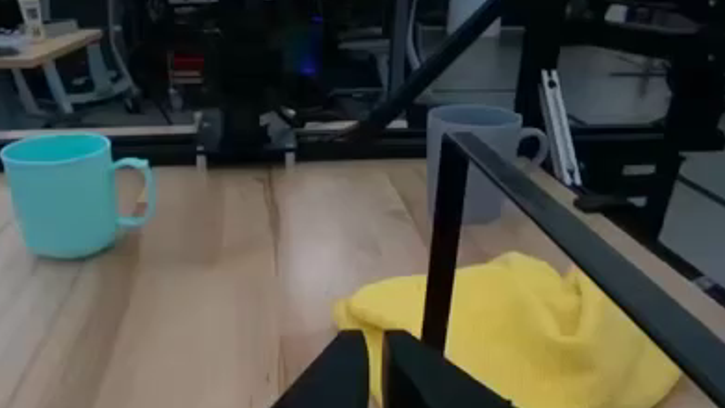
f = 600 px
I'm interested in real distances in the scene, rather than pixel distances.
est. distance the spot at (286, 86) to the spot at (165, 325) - 39.4 centimeters
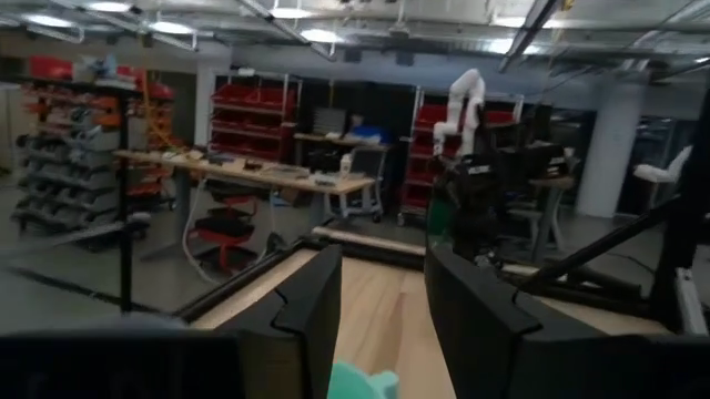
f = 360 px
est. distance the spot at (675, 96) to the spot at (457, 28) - 282.2 centimeters
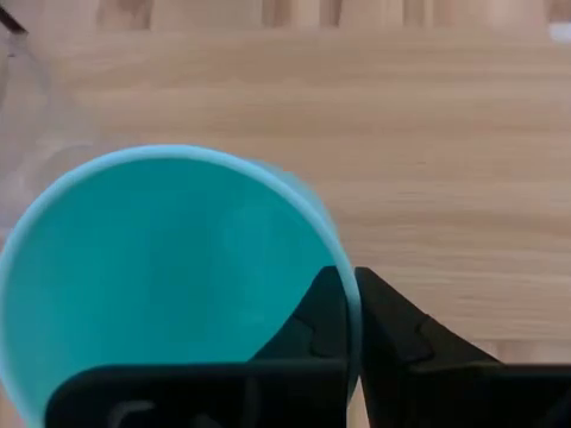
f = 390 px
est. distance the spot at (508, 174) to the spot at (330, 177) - 10.3 centimeters
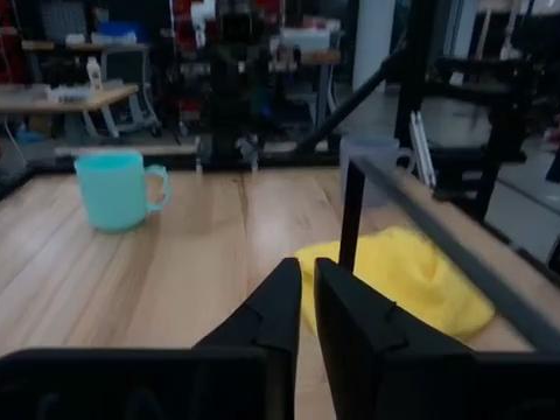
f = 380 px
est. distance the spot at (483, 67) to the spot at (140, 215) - 73.8 centimeters
